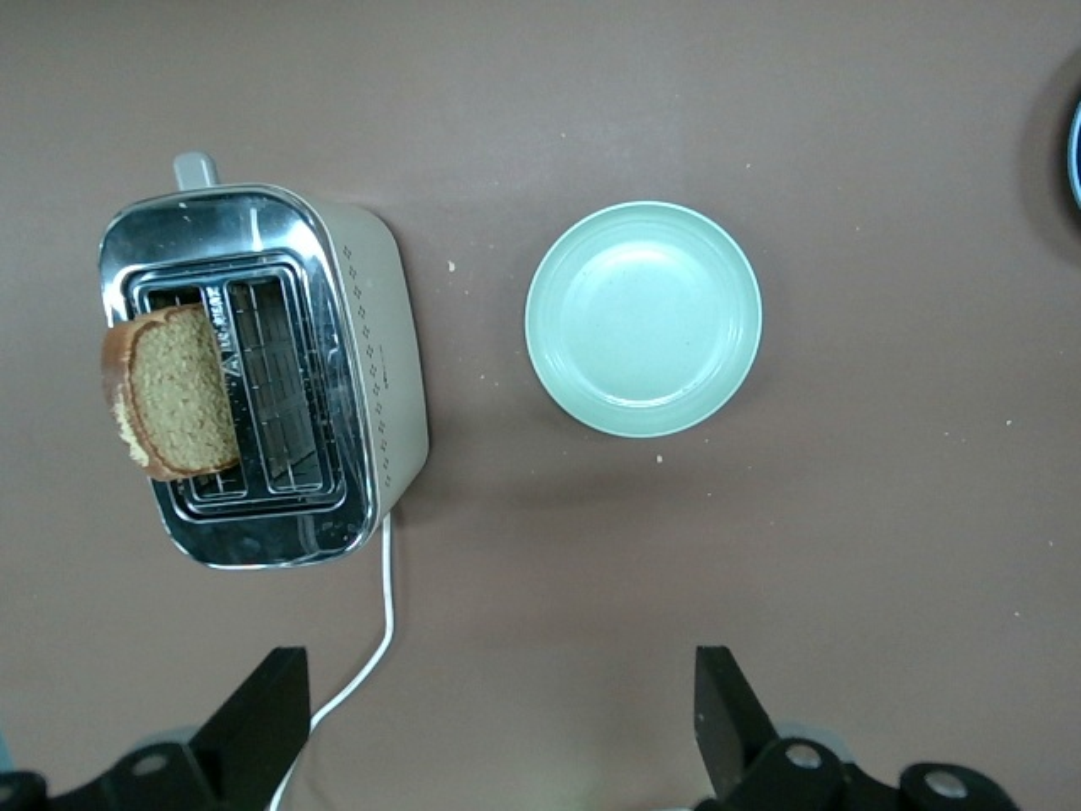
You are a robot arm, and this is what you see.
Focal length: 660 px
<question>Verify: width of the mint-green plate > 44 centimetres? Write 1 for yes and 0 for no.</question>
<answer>0</answer>
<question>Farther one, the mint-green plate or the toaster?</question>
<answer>That would be the mint-green plate.</answer>
